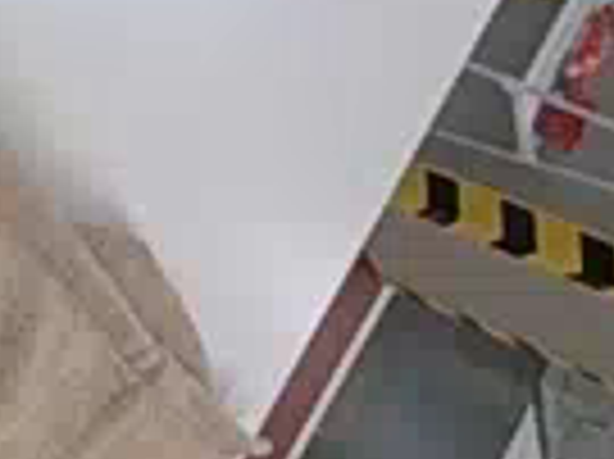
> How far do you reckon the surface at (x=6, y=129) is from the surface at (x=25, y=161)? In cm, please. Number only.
1.3
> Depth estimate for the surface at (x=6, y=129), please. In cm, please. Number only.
29.2
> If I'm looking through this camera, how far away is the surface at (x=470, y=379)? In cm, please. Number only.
469.8
